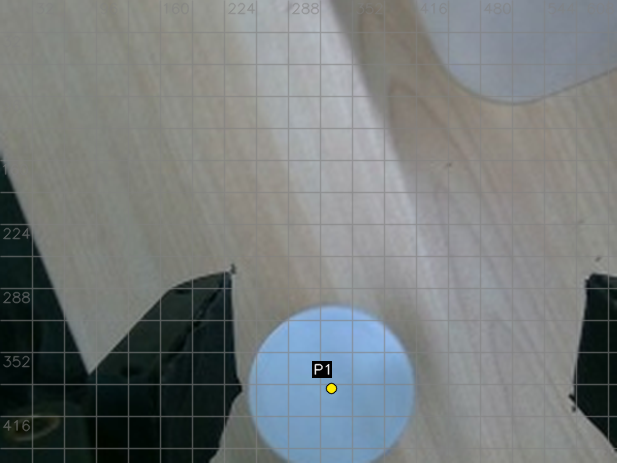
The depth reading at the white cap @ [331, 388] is thirteen centimetres.
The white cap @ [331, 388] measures four centimetres across.
